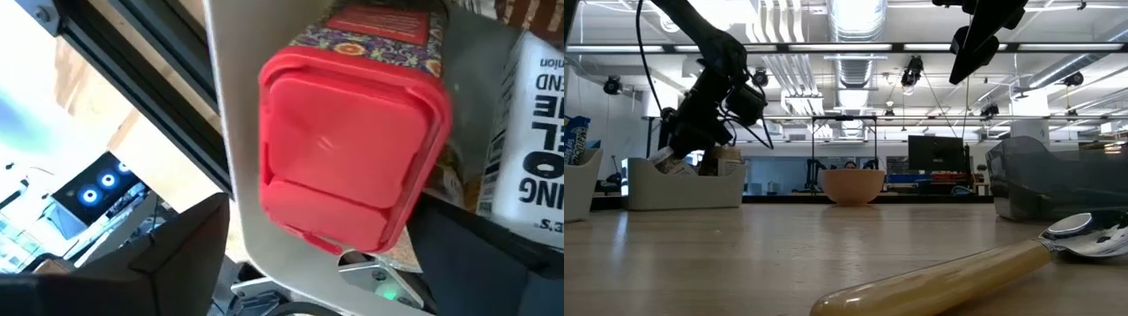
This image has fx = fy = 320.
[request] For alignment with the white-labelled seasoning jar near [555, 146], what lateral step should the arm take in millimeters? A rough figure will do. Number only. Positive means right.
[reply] 58
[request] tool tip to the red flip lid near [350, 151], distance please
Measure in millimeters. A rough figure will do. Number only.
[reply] 33
